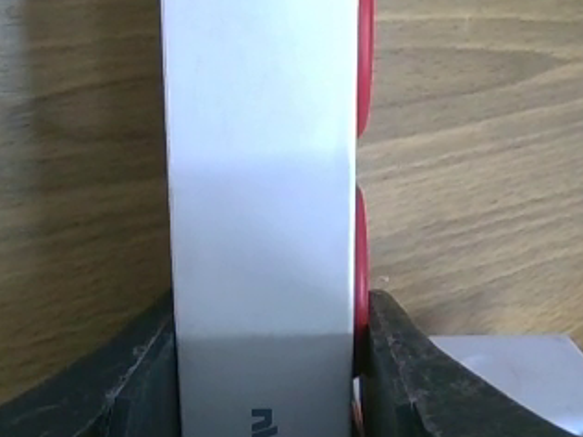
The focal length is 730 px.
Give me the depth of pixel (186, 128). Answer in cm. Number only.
10.7
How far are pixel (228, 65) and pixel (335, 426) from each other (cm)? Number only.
6.1
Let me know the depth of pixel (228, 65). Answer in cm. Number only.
10.5
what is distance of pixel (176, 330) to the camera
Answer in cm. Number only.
11.8
